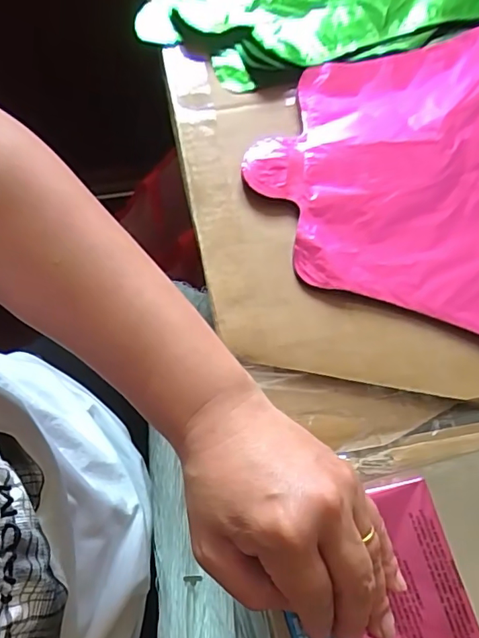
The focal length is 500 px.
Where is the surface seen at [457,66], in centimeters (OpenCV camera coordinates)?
(14.6, -16.8, 41.7)

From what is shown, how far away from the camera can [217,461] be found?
22.3cm

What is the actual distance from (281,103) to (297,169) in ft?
0.212

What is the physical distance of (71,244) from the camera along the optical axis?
0.805 ft

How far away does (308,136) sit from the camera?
36.9cm

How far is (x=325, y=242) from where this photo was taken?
333 mm

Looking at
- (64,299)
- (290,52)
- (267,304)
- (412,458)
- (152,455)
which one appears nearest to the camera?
(64,299)

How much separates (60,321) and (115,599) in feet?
0.710

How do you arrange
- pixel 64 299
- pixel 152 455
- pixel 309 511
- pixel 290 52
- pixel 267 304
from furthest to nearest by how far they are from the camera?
pixel 152 455
pixel 290 52
pixel 267 304
pixel 64 299
pixel 309 511

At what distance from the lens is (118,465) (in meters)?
0.373

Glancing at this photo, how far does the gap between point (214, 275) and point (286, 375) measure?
0.077 metres

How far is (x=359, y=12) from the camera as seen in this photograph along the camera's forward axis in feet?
1.412

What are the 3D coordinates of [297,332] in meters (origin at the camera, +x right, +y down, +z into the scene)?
(0.033, 0.011, 0.308)

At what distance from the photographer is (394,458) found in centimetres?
28.5

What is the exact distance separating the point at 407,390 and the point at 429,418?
0.066ft

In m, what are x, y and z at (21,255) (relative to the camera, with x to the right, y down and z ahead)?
(-0.108, -0.030, 0.240)

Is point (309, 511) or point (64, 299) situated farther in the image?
point (64, 299)

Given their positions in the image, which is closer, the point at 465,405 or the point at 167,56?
the point at 465,405

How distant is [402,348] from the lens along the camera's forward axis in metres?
0.310

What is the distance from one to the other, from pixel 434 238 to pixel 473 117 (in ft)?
0.321

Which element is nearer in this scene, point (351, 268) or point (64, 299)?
point (64, 299)

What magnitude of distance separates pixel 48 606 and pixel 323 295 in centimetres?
23.8

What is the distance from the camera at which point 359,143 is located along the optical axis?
0.373 meters
